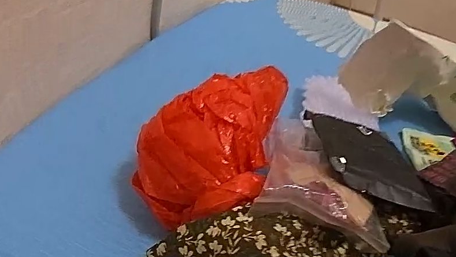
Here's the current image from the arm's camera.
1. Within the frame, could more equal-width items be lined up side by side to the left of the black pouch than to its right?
yes
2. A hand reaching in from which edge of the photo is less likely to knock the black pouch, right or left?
left
